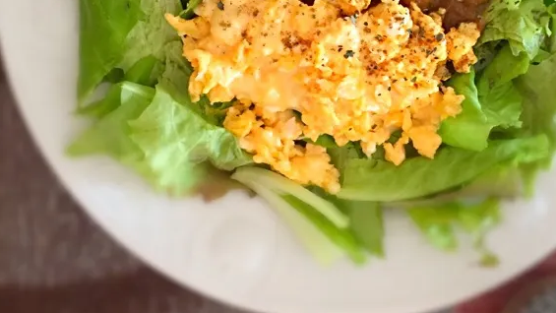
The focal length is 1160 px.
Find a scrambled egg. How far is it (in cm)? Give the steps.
Pixel: (322, 55)
Edge pixels: (171, 17), (461, 102)
Span in the image = √((461 − 171)² + (102 − 17)²) = 302 px
Physical span ≈ 11.3 cm
Depth = focal length × physical span / span in the image = 1160 × 11.3 / 302 = 43.4 cm
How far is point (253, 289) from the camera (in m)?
0.454
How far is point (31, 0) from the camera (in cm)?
44.3
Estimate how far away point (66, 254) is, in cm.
53.5
